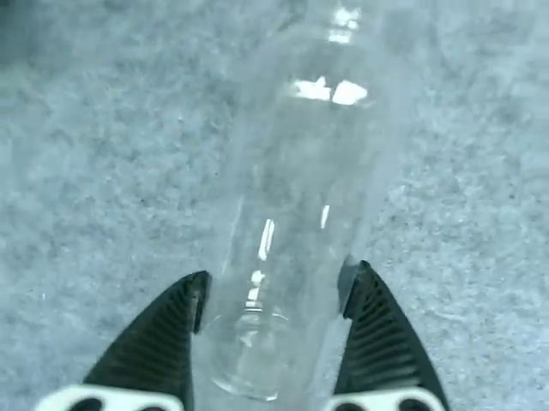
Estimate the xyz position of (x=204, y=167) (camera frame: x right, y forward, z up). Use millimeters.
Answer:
(-26, 126, 13)

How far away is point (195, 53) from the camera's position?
0.110 metres

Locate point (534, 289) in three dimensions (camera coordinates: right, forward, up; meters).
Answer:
(0.090, 0.140, -0.030)

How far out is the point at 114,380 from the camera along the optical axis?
77mm

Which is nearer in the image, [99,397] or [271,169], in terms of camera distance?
[99,397]

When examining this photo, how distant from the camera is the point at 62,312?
15.7cm

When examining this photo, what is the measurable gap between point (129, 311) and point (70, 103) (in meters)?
0.082

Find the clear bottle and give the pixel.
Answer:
(295, 171)

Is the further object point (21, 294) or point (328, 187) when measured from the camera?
point (21, 294)

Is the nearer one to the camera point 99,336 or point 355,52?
point 355,52

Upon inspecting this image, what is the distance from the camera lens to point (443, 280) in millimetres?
140

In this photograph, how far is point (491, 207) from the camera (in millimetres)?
126

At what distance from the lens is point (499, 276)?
13.8cm

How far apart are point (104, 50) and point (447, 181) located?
0.110m

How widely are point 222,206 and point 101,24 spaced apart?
0.064 m

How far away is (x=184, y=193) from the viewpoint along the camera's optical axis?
0.130m

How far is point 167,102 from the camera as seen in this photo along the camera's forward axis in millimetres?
117

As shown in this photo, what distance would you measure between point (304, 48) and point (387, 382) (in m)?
0.087
